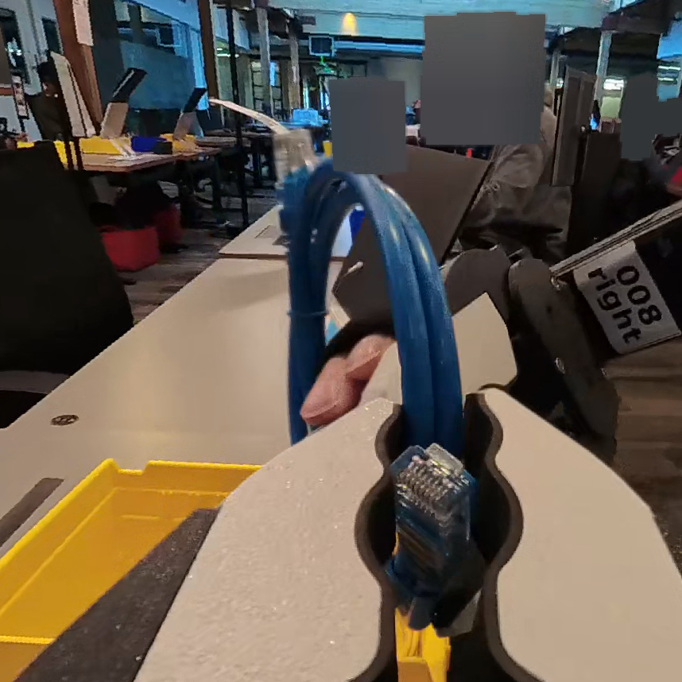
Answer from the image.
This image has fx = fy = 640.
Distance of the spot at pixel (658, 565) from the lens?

Roughly 3.0 inches

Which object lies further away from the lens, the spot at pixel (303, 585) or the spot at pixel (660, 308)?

The spot at pixel (660, 308)

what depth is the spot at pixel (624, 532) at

Roughly 3.2 inches

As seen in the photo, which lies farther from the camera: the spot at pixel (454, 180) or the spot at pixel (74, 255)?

The spot at pixel (74, 255)

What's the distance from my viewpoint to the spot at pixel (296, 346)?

Roughly 7.4 inches

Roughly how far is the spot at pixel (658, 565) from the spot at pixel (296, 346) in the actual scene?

Roughly 5.0 inches

